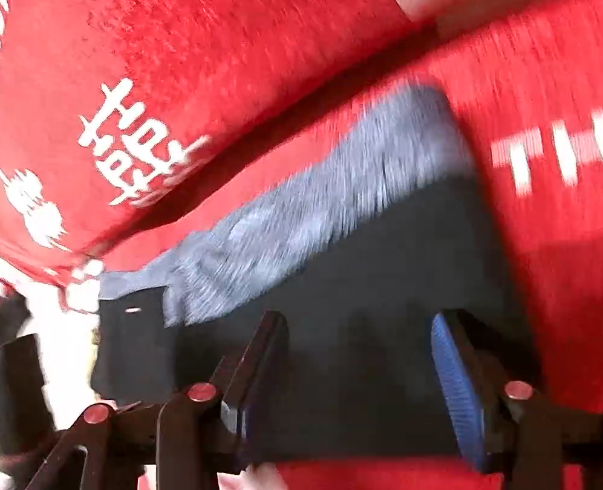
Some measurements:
Q: What's the camera's distance to the point at (567, 207) (millimeters)?
A: 135 millimetres
Q: From the camera's point of view, which is nearer: the point at (202, 388) or the point at (584, 138)?
A: the point at (202, 388)
Q: Distance to the point at (334, 16) exceeds distance to the point at (559, 158) by how much (millimeters)?
A: 37 millimetres
Q: what depth is the point at (588, 2) at
[millimeters]
A: 132 millimetres
